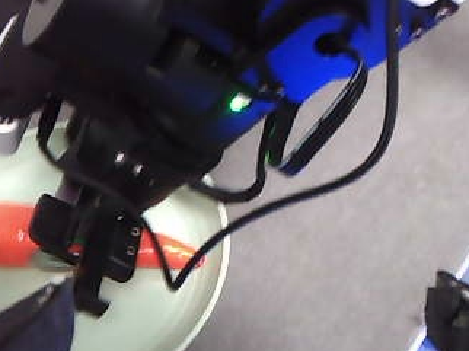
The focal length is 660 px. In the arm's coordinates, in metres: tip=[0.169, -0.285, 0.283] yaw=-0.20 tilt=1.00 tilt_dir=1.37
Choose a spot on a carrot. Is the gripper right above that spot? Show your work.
Carrot: pixel (2, 235)
Going straight down, the gripper lands: below the picture
Offset right in the picture ≈ -0.157 m
Offset up in the picture ≈ 0.156 m
Picture right, in the arm's axes = (cos(yaw), sin(yaw)) = (cos(-0.20), sin(-0.20)) = (0.980, -0.199)
Picture up, in the arm's axes = (-sin(yaw), cos(yaw)) = (0.199, 0.980)
Move = offset right × picture right + offset up × picture up = -0.157 × (0.980, -0.199) + 0.156 × (0.199, 0.980) = (-0.123, 0.184) m
Goal = tip + move = (0.169, -0.285) + (-0.123, 0.184) = (0.046, -0.101) m
Distance to move = √((-0.123)² + 0.184²) = 0.221 m
Lined up (within 0.02 m)? 0.221 ≥ 0.02, so no
